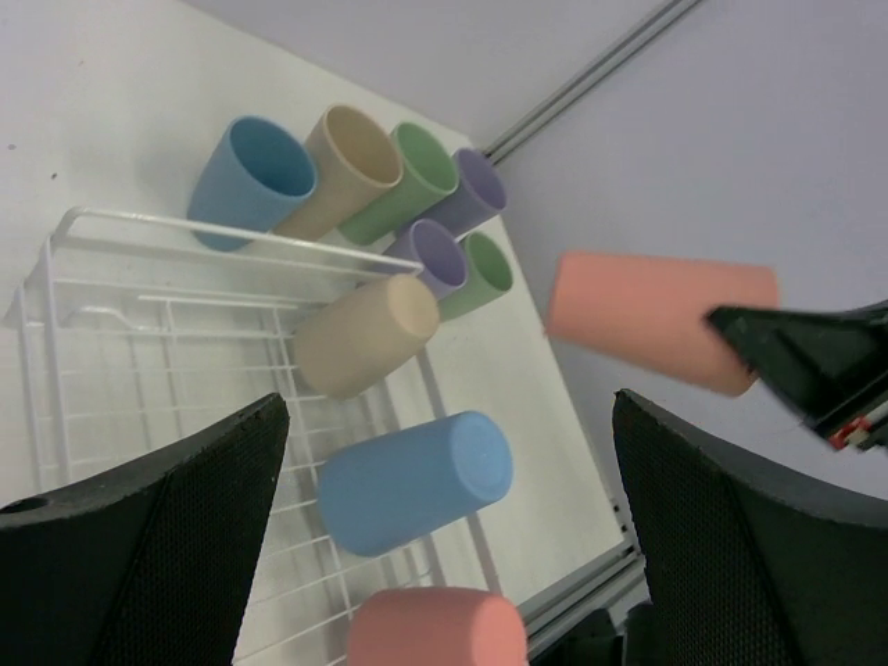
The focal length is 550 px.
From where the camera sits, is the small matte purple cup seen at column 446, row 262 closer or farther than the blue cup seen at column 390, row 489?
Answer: farther
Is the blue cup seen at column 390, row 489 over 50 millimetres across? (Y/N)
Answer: Y
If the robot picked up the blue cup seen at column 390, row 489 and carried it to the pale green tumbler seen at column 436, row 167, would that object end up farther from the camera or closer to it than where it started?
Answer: farther
